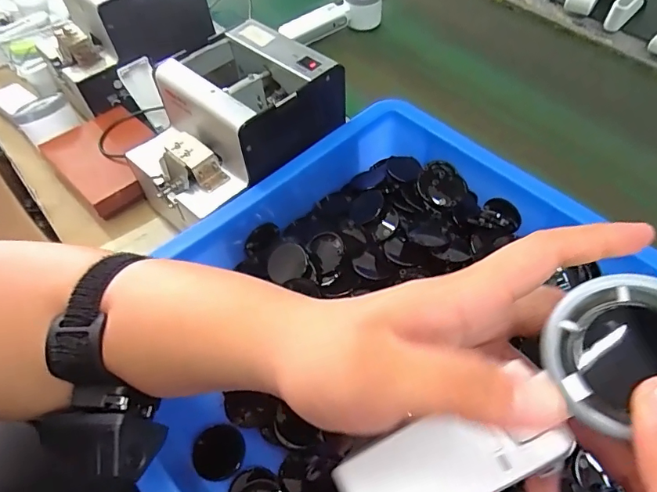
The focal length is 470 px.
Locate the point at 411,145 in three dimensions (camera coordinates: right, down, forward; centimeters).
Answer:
(8.7, -10.6, 48.1)

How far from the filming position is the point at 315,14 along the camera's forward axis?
2.367 feet

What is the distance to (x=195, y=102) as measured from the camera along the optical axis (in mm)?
410

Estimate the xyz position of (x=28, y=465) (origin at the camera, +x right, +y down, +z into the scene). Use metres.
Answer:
(-0.277, 0.203, 0.449)

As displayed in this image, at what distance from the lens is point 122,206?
0.499 meters

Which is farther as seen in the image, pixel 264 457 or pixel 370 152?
pixel 370 152

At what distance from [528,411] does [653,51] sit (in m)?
0.733

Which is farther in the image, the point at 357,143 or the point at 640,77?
the point at 640,77

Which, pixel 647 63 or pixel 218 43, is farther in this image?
pixel 647 63

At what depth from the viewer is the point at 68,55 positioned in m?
0.541

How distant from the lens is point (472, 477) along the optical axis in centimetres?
19.5

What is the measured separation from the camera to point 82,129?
1.793 feet

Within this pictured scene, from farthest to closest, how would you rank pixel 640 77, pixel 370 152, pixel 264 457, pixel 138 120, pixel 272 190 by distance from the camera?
pixel 640 77, pixel 138 120, pixel 370 152, pixel 272 190, pixel 264 457

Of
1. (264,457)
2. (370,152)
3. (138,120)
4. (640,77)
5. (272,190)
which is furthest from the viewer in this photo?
(640,77)

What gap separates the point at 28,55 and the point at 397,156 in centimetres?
56.8

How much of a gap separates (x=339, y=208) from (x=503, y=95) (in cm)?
33.6

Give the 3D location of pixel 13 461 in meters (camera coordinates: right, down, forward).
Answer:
(-0.294, 0.201, 0.455)

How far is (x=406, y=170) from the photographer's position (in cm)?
48.8

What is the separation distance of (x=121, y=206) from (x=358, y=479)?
0.391 metres

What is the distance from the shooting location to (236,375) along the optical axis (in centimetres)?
21.5

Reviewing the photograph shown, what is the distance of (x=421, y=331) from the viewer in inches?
7.04

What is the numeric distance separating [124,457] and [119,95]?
1.494 ft
